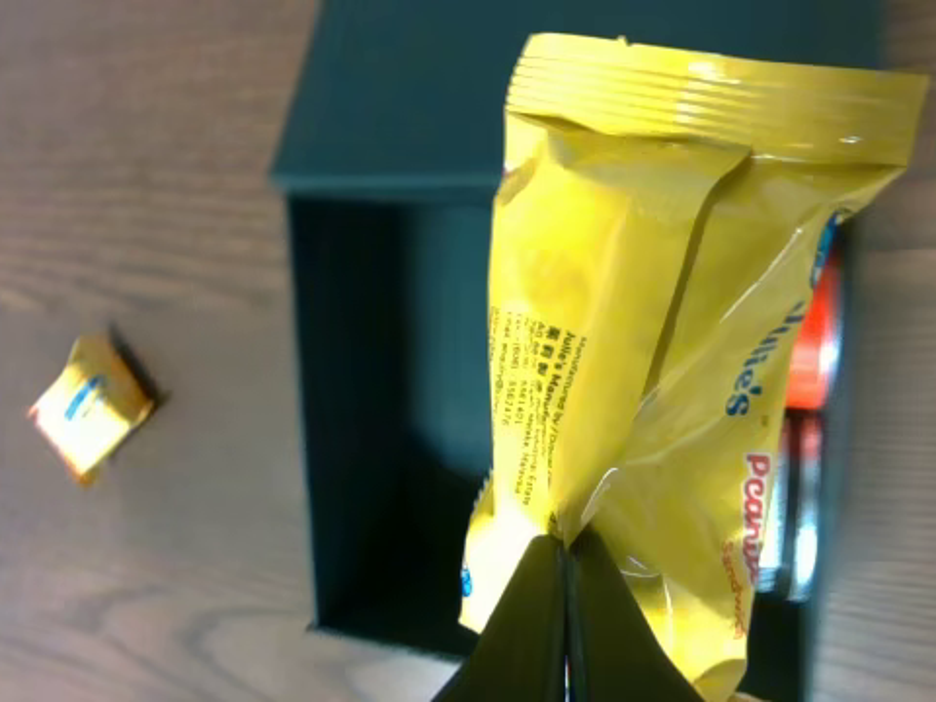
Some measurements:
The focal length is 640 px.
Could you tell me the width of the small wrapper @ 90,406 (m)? 0.066 m
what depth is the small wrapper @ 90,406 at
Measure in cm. 35.5 cm
